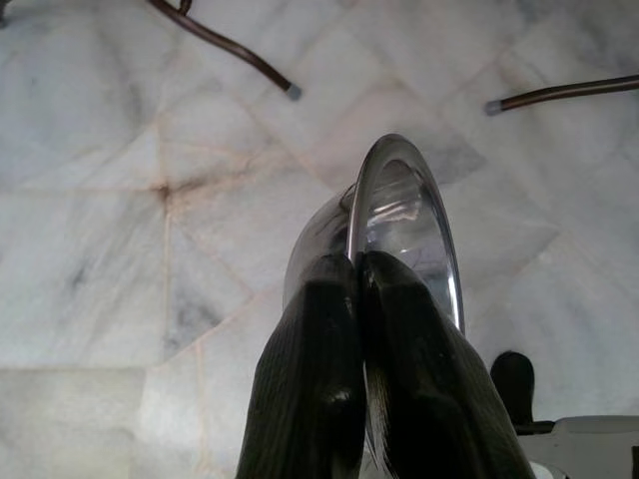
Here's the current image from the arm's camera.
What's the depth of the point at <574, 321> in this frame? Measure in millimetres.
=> 699mm from the camera.
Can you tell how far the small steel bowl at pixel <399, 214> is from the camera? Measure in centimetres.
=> Roughly 19.8cm from the viewpoint.
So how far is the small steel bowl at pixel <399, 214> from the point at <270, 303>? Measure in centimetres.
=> About 54.4cm, straight-line.
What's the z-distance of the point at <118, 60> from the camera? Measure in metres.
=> Somewhere near 0.839m.
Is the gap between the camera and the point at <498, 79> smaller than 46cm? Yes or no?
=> No
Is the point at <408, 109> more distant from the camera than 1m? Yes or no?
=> No
